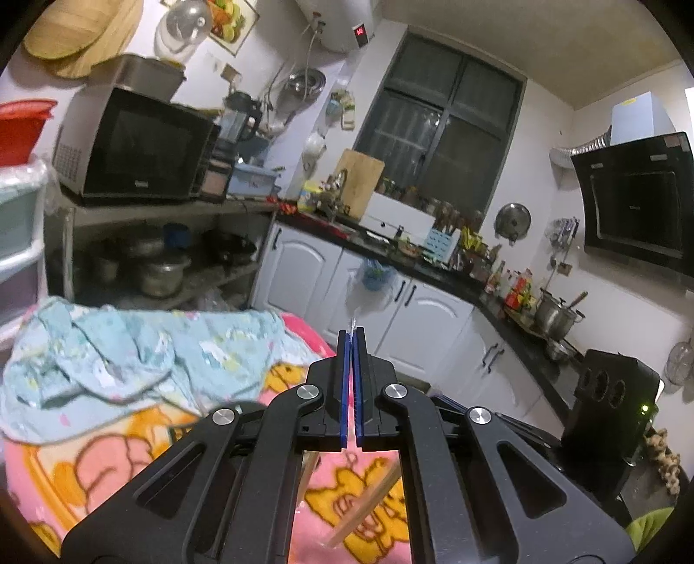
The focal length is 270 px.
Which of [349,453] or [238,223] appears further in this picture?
[238,223]

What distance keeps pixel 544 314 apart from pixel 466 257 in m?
0.848

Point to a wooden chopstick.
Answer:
(368, 507)

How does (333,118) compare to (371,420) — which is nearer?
(371,420)

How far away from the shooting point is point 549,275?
4.839 ft

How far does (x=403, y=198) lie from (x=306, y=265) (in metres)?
0.918

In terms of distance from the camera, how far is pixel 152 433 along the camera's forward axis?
0.903 feet

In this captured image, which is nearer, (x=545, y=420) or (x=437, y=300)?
(x=545, y=420)

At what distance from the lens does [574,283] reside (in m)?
1.192

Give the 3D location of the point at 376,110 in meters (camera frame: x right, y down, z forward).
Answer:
(0.246, -1.363, 1.881)

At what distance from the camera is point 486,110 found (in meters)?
1.698

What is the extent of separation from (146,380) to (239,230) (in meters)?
1.318

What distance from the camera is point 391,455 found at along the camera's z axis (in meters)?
0.436

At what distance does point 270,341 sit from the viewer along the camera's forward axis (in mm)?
618

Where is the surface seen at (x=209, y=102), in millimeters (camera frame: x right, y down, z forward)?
(-652, -829, 950)

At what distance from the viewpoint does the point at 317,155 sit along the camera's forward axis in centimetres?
169.3

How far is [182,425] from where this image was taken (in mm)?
315

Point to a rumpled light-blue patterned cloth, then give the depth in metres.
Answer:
(130, 351), 0.338 metres

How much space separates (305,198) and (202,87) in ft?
3.679
